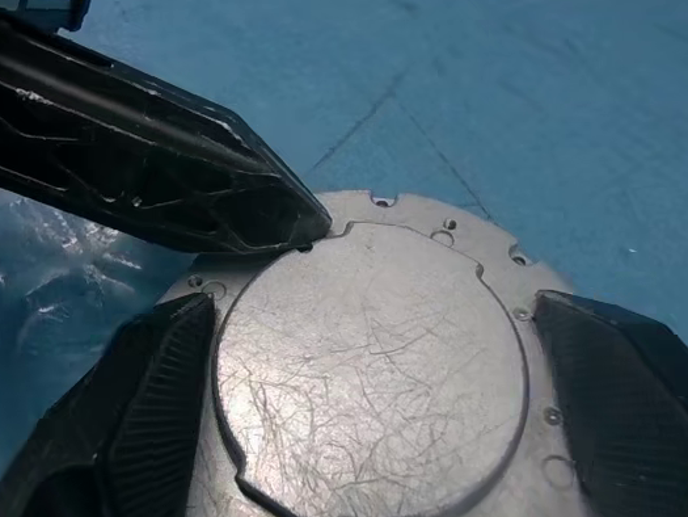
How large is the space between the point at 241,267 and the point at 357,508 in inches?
1.97

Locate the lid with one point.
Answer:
(372,368)

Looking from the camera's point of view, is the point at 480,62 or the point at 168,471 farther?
the point at 480,62

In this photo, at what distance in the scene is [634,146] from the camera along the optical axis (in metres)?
0.193

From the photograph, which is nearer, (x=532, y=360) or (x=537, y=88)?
(x=532, y=360)

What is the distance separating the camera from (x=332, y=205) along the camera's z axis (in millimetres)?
114

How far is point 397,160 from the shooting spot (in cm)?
18.2

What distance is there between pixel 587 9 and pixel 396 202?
0.614 feet

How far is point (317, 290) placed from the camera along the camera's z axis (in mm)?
99

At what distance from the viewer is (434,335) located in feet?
0.312

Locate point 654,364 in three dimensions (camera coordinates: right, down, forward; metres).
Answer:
(0.041, 0.014, 0.070)

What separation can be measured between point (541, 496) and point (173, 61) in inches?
7.92

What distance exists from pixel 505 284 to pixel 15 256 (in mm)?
141

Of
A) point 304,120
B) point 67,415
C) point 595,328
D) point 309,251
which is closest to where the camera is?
point 67,415

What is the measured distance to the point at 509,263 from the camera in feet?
0.358

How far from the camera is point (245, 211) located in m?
0.101

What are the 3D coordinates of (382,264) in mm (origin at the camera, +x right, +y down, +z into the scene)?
(8, 1, 104)

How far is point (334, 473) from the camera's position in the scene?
0.263 ft
